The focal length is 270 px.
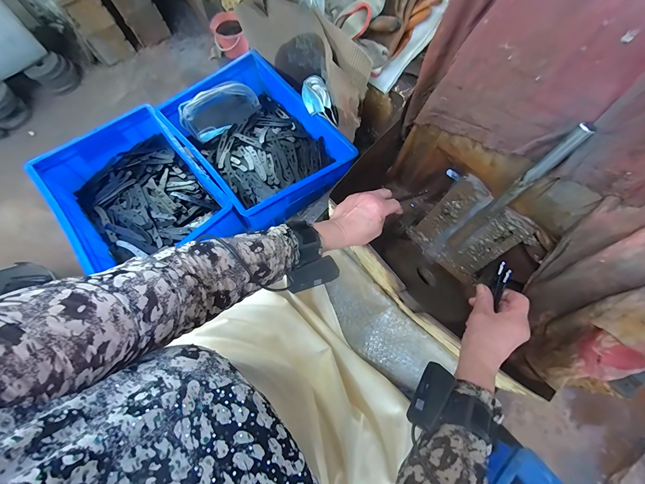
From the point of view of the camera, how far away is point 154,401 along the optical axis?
0.191 metres

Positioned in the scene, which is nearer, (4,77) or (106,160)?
(106,160)

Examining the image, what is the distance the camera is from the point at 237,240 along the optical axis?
0.325 m

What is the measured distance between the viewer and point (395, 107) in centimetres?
56.1

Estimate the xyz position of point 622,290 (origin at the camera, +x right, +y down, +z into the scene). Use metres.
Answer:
(0.446, 0.073, 0.406)

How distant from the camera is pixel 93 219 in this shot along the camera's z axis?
2.176ft

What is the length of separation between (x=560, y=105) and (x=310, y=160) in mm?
493

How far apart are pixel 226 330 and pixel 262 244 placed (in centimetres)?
23.2

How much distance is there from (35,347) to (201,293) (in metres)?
0.127

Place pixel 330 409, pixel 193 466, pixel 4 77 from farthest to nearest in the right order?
pixel 4 77 → pixel 330 409 → pixel 193 466

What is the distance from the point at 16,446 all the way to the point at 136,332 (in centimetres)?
8.6

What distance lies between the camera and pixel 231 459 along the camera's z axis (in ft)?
0.643

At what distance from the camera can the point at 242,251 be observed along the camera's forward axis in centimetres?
31.6

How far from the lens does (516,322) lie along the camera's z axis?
0.355m

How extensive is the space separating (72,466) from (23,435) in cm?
3.1

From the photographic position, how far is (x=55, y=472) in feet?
0.462

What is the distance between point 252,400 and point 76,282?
0.552 feet

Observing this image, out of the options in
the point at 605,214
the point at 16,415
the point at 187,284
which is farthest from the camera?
the point at 605,214

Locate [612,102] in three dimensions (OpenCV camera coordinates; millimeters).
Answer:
(353, -170, 332)

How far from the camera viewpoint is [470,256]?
0.560 meters

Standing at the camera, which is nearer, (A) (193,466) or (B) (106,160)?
(A) (193,466)

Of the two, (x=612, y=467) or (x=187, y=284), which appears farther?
(x=612, y=467)

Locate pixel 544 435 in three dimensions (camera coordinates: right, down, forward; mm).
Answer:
(930, 807, 1140)
